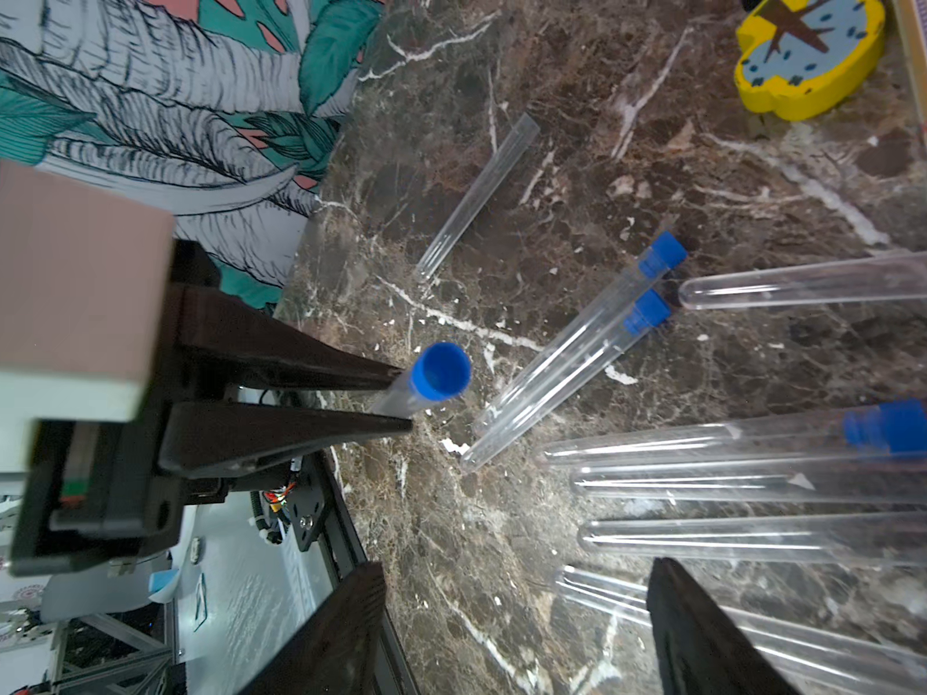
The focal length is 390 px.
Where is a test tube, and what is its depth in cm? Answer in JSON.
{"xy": [524, 131], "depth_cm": 27.5}
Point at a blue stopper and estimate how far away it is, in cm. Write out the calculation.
Location: (443, 370)
Edge pixels: (422, 397), (460, 349)
Span in the image = sqrt((460 - 422)**2 + (397 - 349)**2) = 61 px
Physical span ~ 1.7 cm
Distance from the camera = focal length * physical span / span in the image = 390 * 1.7 / 61 = 10.9 cm
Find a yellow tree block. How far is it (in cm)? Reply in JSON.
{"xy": [810, 47], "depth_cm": 15.8}
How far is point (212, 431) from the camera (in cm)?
12.1
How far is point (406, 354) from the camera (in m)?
0.345
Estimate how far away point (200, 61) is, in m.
0.474
